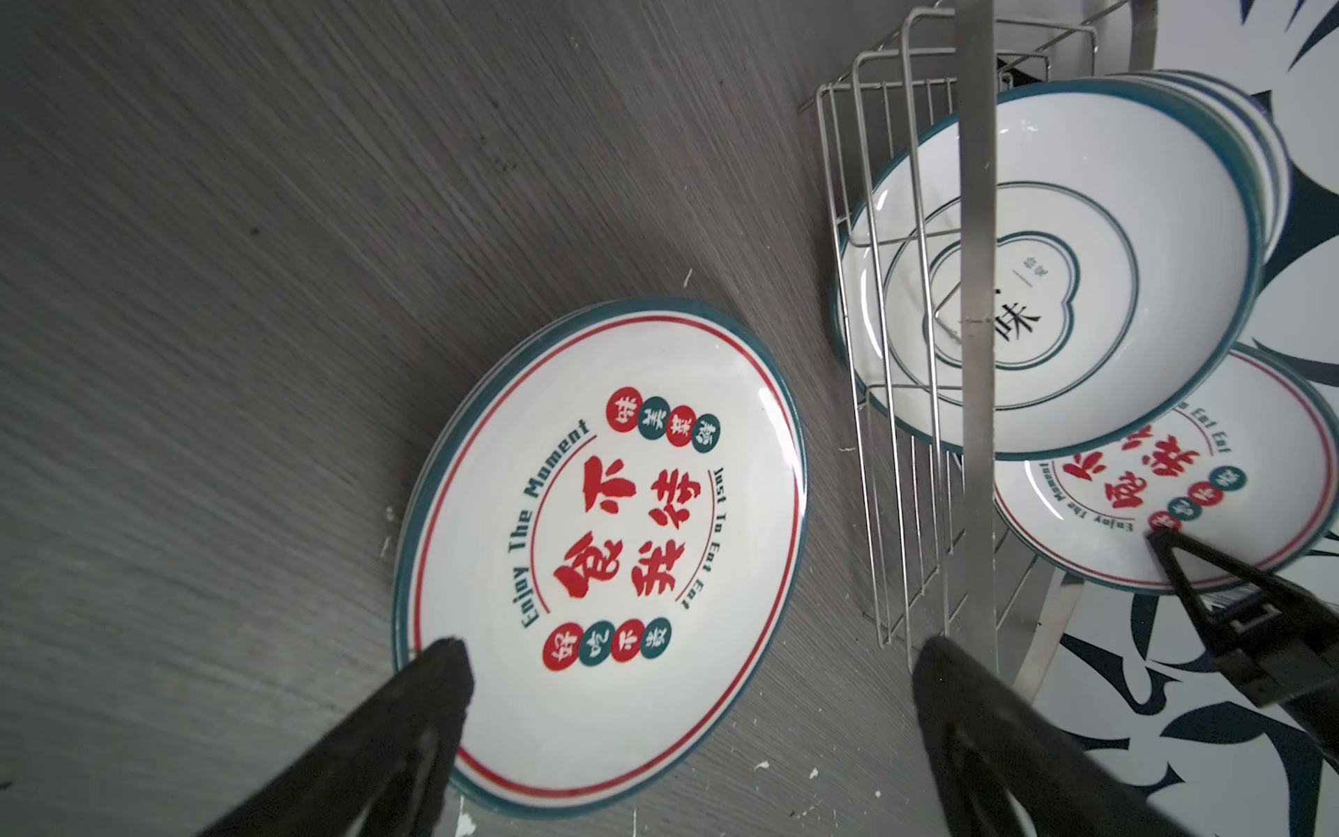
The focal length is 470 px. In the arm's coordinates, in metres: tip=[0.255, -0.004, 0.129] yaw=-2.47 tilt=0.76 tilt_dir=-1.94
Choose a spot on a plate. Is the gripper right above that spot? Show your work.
Plate: at (602, 538)
Going straight down, the gripper lands at: (514, 529)
Offset right in the picture ≈ 0.038 m
Offset up in the picture ≈ -0.013 m
Picture right, in the arm's axes = (cos(yaw), sin(yaw)) = (cos(-2.47), sin(-2.47)) = (-0.783, -0.622)
Picture up, in the arm's axes = (-sin(yaw), cos(yaw)) = (0.622, -0.783)
Move = offset right × picture right + offset up × picture up = 0.038 × (-0.783, -0.622) + (-0.013) × (0.622, -0.783) = (-0.038, -0.013) m
New position = tip + move = (0.255, -0.004) + (-0.038, -0.013) = (0.217, -0.017) m
Length of the move = √((-0.038)² + (-0.013)²) = 0.040 m
Lined up (within 0.02 m)? 0.040 ≥ 0.02, so no
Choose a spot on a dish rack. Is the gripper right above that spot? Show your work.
Dish rack: at (964, 85)
Going straight down, the gripper lands at: (514, 529)
Offset right in the picture ≈ 0.143 m
Offset up in the picture ≈ 0.151 m
Picture right, in the arm's axes = (cos(yaw), sin(yaw)) = (cos(-2.47), sin(-2.47)) = (-0.783, -0.622)
Picture up, in the arm's axes = (-sin(yaw), cos(yaw)) = (0.622, -0.783)
Move = offset right × picture right + offset up × picture up = 0.143 × (-0.783, -0.622) + 0.151 × (0.622, -0.783) = (-0.018, -0.207) m
New position = tip + move = (0.255, -0.004) + (-0.018, -0.207) = (0.237, -0.211) m
Length of the move = √((-0.018)² + (-0.207)²) = 0.208 m
Lined up (within 0.02 m)? 0.208 ≥ 0.02, so no
